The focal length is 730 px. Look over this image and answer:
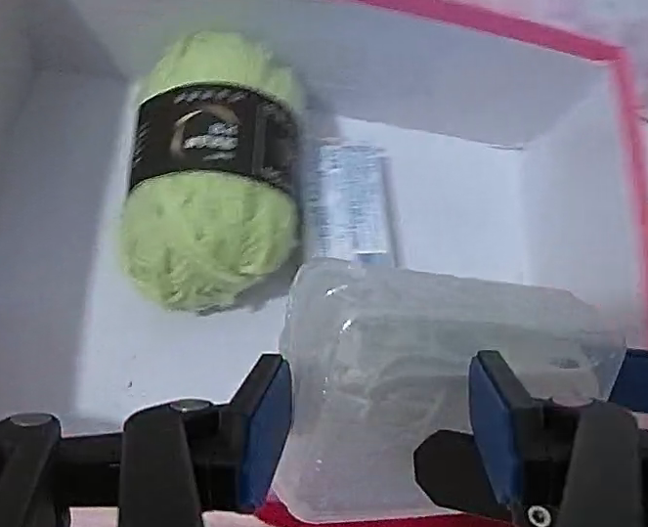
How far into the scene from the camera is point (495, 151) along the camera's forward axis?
0.41 metres

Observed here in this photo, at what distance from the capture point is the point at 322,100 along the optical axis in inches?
14.76

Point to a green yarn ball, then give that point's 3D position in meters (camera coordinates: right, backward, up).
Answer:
(211,187), at (-0.044, -0.282, 0.029)

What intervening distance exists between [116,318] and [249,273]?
0.248 feet

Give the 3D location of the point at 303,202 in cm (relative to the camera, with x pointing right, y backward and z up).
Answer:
(-1.0, -34.6, 2.9)

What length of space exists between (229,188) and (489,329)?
14.4 centimetres

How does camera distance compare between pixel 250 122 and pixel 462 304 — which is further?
pixel 250 122

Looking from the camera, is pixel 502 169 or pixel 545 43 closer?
pixel 545 43

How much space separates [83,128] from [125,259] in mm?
90

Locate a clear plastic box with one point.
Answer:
(426,324)

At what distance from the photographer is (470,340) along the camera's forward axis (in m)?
0.17

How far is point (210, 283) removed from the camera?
0.970 feet

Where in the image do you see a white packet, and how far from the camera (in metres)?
(358, 206), 0.351 metres

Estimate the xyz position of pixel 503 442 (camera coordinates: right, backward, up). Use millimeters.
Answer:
(28, -113, -29)

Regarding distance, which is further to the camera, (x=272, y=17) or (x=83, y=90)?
(x=83, y=90)

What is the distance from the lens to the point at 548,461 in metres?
0.10

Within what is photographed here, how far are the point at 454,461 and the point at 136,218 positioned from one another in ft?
0.61

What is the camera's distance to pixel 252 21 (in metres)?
0.31

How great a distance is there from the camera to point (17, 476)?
81 millimetres

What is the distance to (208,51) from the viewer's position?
1.000 ft
